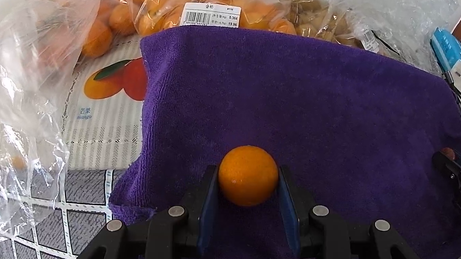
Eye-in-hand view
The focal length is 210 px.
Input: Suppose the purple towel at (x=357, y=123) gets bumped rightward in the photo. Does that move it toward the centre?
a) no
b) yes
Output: a
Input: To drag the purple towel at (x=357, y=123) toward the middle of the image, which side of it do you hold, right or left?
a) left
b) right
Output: a
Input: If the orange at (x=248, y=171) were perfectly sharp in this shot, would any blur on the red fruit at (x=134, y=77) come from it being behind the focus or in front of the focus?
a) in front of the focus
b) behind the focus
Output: b
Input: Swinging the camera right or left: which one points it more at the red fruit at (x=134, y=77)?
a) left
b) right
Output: a
